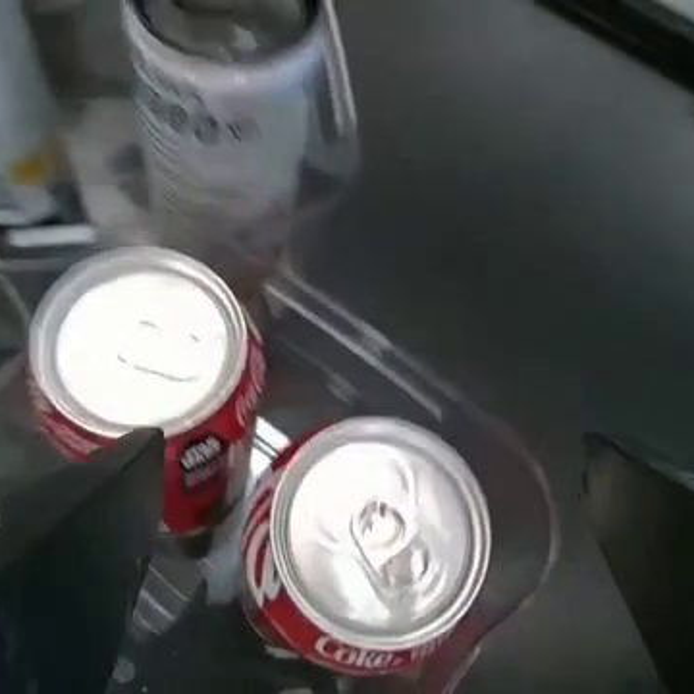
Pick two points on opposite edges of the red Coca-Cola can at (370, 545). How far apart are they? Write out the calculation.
Physical size ~ 6.1 cm
Endpoints: (248, 521), (486, 569)
Size in the image = sqrt((486 - 248)**2 + (569 - 521)**2) = 243 px
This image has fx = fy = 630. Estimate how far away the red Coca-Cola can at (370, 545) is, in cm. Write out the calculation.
Distance = focal length * physical size / size in the image = 630 * 6.1 / 243 = 15.8 cm
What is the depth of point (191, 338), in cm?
16.9
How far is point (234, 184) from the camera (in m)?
0.207
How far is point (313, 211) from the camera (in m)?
0.350
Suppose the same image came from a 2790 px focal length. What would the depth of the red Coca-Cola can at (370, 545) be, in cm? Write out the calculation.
Distance = focal length * physical size / size in the image = 2790 * 6.1 / 243 = 70.0 cm
